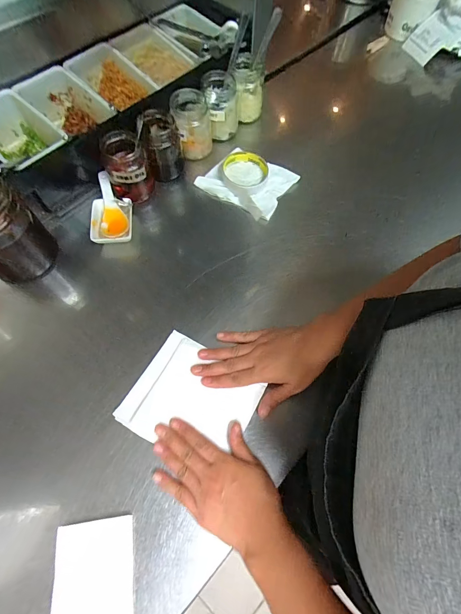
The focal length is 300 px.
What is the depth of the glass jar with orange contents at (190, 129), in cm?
51.6
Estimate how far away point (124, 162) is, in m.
0.451
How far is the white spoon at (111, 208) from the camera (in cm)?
47.4
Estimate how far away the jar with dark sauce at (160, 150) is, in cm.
50.8
